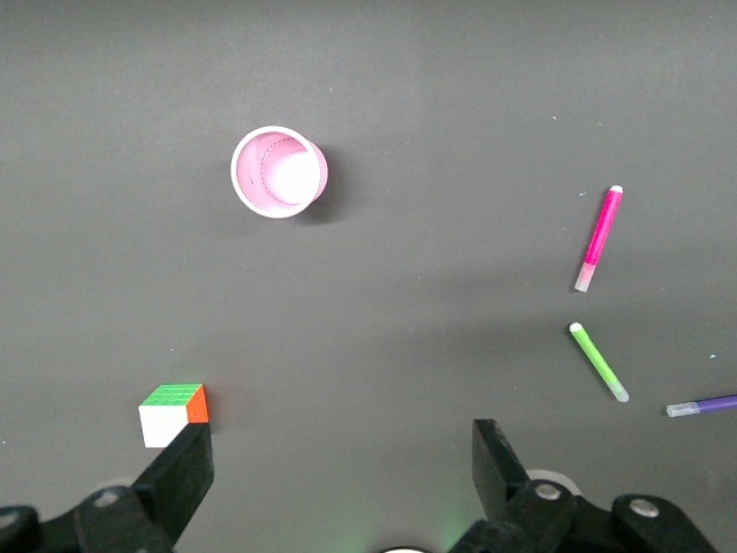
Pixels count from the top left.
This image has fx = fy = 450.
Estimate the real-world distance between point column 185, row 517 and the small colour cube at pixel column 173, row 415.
Just about 48.4 centimeters.
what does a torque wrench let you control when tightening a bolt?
how much torque is applied
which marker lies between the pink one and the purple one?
the green marker
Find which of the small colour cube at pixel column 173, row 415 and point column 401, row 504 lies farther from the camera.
Farther: point column 401, row 504
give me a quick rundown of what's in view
A grey surface with a pink cup, a puzzle cube and three markers in pink, green and purple, plus black gripper fingers along the bottom edge.
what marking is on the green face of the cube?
thin grid lines
